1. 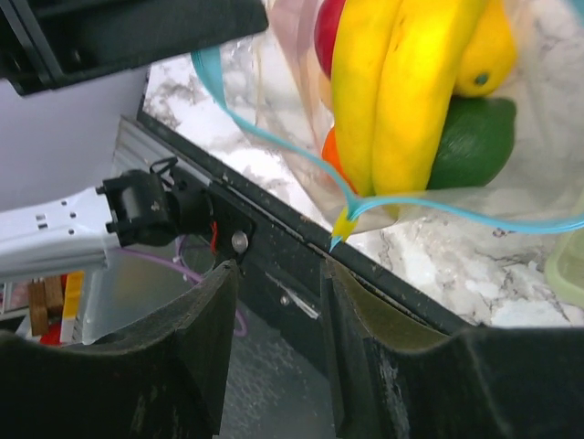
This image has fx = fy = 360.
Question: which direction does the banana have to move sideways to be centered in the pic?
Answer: left

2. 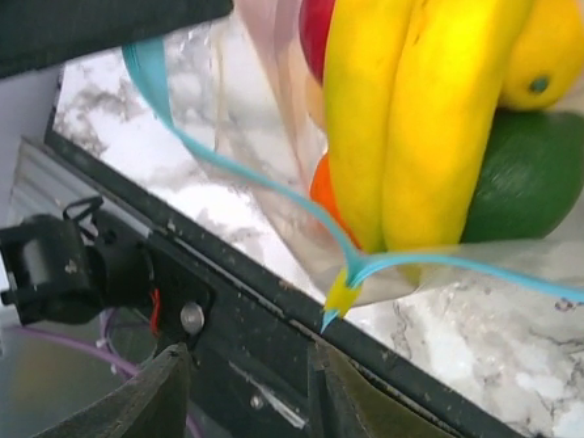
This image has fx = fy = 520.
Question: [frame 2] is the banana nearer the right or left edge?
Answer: right

